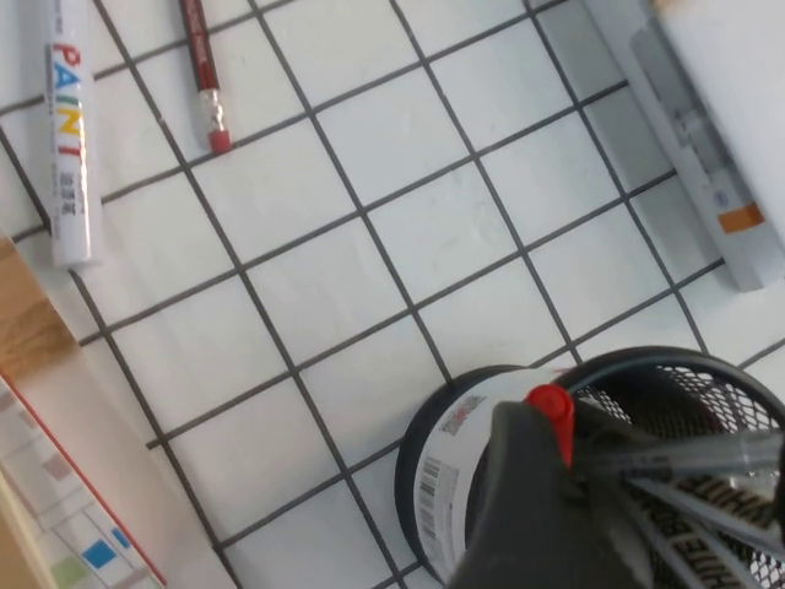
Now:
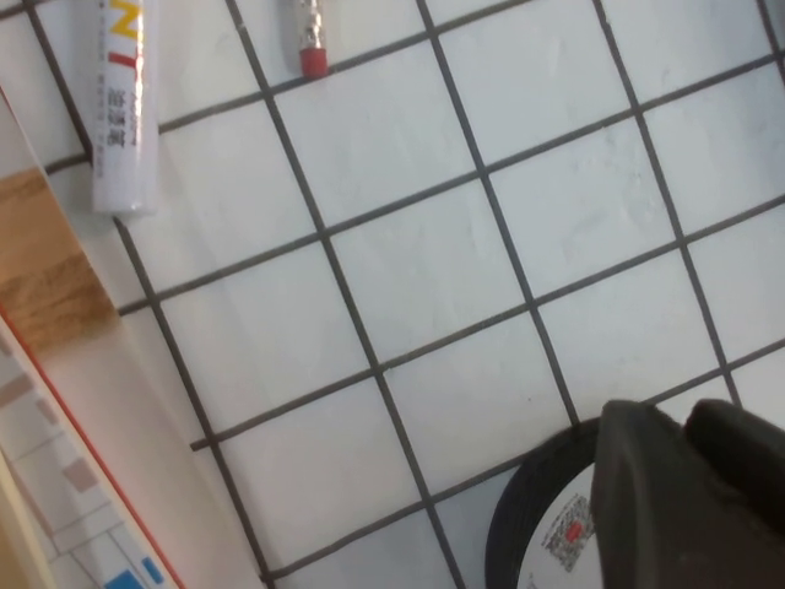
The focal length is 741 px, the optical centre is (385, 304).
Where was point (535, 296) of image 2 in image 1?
[414, 302]
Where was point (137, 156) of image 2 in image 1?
[86, 221]
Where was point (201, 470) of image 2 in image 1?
[157, 464]
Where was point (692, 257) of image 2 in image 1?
[532, 261]
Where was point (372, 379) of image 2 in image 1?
[290, 379]
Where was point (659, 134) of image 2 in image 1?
[494, 172]
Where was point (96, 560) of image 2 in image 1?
[74, 533]
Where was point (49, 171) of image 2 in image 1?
[16, 239]
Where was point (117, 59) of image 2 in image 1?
[65, 151]
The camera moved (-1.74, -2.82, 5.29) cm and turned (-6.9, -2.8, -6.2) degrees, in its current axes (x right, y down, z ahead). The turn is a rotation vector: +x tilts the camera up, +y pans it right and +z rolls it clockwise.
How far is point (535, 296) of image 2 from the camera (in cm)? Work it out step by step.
Match in image 1: (414, 302)
Lens distortion: small
Corrected for the turn = (414, 302) rotated by (6.9, 2.8, 6.2) degrees = (456, 217)
Parallax in x = 456 - 535 = -79 px
Pixels from centre = 456 - 385 = 71 px
Depth = (focal length * move right - pixels from centre * move ahead) / parallax = (741 * (-1.74) - 71 * 5.29) / (-79) = (-1289.34 - 375.59) / (-79) = -1664.93 / (-79) = 21.1 cm
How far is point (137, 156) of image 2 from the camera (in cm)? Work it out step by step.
Match in image 1: (86, 221)
Lens distortion: small
Corrected for the turn = (86, 221) rotated by (6.9, 2.8, 6.2) degrees = (136, 101)
Parallax in y = 101 - 156 = -55 px
Pixels from centre = 101 - 304 = -203 px
Depth = (focal length * move down - pixels from centre * move ahead) / parallax = (741 * (-2.82) - (-203) * 5.29) / (-55) = (-2089.62 - (-1073.87)) / (-55) = -1015.75 / (-55) = 18.5 cm
